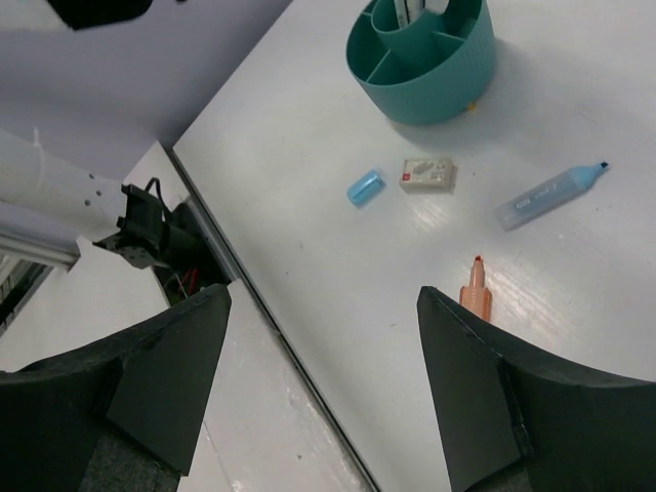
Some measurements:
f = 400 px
Robot, how far are your fingertips from the blue marker at 575,181? [cm] Leave out the unit. 31.5
The orange marker at 475,294 — how far ahead of the fingertips along the approach axis? [cm] Leave out the unit. 12.2
For the next grasp on the orange marker at 475,294, shift left or shift right? right
